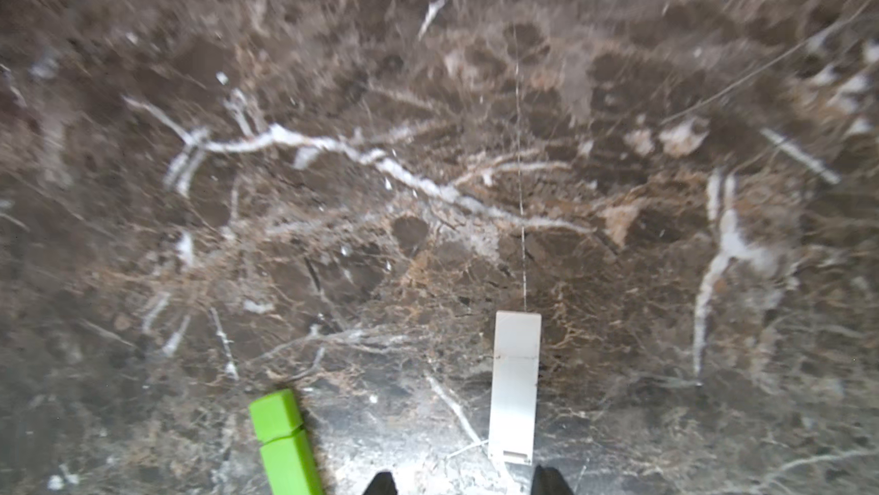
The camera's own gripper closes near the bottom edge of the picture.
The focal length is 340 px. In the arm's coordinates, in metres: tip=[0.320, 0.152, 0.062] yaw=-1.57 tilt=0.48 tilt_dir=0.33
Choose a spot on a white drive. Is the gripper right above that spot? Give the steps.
White drive: pixel (514, 387)
Where the gripper would land: (485, 426)
Error right in the image ≈ 0.012 m
Error up in the image ≈ 0.016 m
Image right, in the arm's axes = (cos(yaw), sin(yaw)) = (cos(-1.57), sin(-1.57)) = (0.001, -1.000)
Image up, in the arm's axes = (-sin(yaw), cos(yaw)) = (1.000, 0.001)
Move = error right * image right + error up * image up = 0.012 * (0.001, -1.000) + 0.016 * (1.000, 0.001) = (0.016, -0.012) m
Goal = tip + move = (0.320, 0.152) + (0.016, -0.012) = (0.336, 0.140) m
Distance to move = sqrt(0.016^2 + (-0.012)^2) = 0.02000 m
Lined up (within 0.02 m)? 0.02000 >= 0.02, so no
